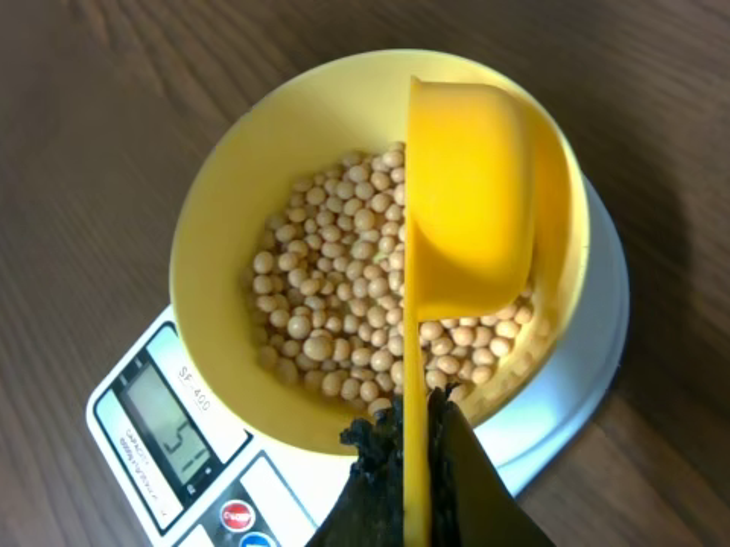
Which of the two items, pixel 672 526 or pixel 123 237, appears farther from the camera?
pixel 123 237

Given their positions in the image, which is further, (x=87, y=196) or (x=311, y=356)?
(x=87, y=196)

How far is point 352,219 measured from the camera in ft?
0.583

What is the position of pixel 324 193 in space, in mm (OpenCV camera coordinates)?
(-14, -29, 182)

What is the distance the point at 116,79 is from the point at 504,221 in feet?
0.992

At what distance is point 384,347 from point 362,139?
0.076 meters

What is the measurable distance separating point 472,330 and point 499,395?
34 mm

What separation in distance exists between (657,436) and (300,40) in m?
0.264

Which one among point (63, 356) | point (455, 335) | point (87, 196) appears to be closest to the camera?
point (455, 335)

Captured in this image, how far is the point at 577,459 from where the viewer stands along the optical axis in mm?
174

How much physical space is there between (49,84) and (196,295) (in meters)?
0.271

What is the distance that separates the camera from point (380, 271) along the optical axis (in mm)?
167

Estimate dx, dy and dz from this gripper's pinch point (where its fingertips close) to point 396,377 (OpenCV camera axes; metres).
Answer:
(0.002, -0.002, 0.059)

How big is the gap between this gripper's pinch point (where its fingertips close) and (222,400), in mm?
60

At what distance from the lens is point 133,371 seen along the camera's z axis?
223mm

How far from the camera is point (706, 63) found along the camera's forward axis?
0.205 metres

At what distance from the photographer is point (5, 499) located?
0.808ft

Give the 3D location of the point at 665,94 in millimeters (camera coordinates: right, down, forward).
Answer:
(133, -79, 206)

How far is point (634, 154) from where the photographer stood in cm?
20.2

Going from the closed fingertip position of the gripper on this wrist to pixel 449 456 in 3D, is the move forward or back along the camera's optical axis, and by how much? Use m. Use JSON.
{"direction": "back", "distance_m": 0.024}

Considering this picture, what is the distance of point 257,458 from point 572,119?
0.643ft

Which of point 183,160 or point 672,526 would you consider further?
point 183,160

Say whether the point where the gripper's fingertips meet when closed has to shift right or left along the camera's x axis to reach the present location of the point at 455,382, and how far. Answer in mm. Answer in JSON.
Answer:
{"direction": "right", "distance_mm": 20}

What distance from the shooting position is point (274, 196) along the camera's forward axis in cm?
18.1

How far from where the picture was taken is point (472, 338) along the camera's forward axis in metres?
0.152

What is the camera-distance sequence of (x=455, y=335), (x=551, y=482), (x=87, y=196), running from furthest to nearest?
1. (x=87, y=196)
2. (x=551, y=482)
3. (x=455, y=335)

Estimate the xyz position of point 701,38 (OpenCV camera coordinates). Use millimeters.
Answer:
(152, -106, 209)
